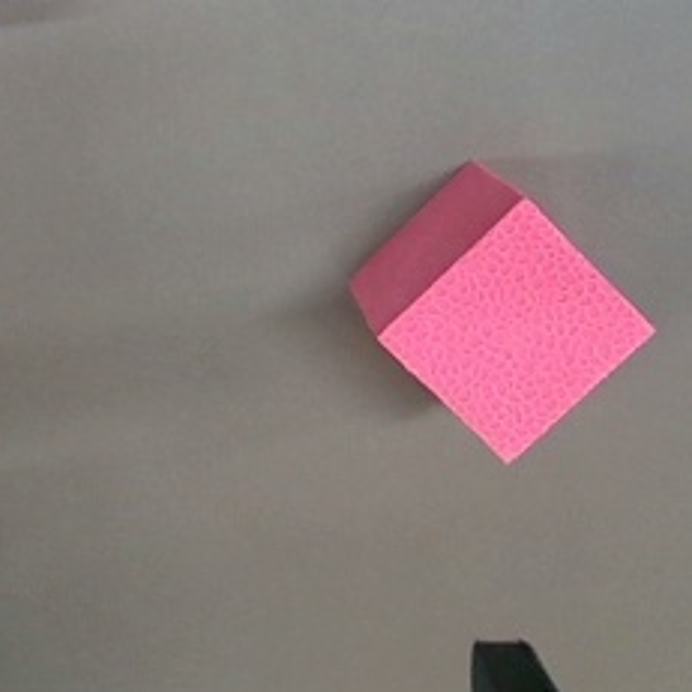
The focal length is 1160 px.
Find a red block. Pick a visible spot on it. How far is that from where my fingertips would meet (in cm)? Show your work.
Where the fingertips would meet: at (131, 666), depth ≈ 16.4 cm
Red block: at (477, 298), depth ≈ 34.2 cm
Ahead = object depth − fingertip depth = 34.2 − 16.4 = 17.8 cm
Right of the fingertips ≈ 9.0 cm
Down from the fingertips ≈ -4.4 cm
Distance = √(ahead² + right² + down²) = √(17.8² + 9.0² + (-4.4)²) = 20.4 cm
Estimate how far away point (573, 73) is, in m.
0.385
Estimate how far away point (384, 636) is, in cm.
43.8
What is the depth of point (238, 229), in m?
0.396
